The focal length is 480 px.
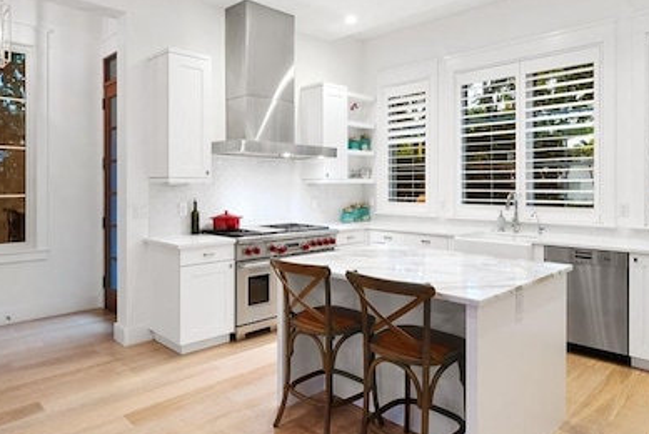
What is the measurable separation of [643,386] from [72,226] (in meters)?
5.44

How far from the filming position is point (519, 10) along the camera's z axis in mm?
4606

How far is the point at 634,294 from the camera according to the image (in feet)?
11.6

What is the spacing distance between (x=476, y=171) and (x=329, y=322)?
324cm

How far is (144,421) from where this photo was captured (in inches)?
117

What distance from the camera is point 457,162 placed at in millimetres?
5258

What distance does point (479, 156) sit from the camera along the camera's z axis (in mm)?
5070

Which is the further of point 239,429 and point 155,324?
point 155,324

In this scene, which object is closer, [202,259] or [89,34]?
[202,259]

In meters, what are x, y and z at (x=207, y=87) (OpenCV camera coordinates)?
(-1.08, -1.21, 4.42)

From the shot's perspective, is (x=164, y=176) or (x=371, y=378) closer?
(x=371, y=378)

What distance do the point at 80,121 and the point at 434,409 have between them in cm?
479

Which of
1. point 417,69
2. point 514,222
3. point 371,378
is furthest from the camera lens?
point 417,69

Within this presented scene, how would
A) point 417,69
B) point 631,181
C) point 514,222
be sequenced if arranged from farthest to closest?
point 417,69 > point 514,222 > point 631,181

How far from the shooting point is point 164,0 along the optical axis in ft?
14.4

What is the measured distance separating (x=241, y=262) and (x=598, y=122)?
3409mm

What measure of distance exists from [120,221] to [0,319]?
1.76 metres

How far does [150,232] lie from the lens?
447 cm

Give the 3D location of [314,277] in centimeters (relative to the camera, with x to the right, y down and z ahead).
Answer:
(-5, 33, 268)

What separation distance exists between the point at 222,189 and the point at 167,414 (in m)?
2.45

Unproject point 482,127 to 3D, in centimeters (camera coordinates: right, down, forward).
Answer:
(169, -96, 502)

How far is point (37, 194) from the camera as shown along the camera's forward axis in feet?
16.7

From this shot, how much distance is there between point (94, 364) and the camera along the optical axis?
12.7ft
